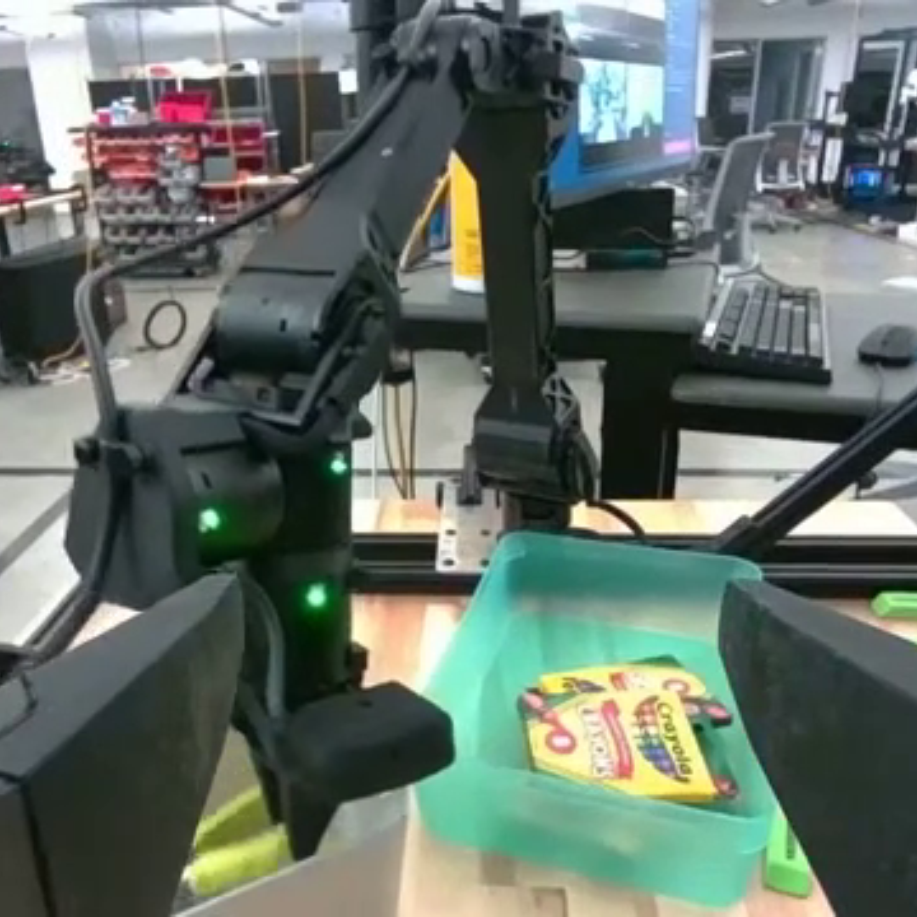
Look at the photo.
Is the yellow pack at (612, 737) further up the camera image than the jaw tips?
no
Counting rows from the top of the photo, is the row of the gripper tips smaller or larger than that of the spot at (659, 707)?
smaller
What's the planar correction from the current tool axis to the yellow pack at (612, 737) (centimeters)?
right 10.6 cm, then down 25.1 cm
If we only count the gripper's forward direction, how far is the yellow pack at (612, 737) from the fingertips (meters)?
approx. 0.293 m
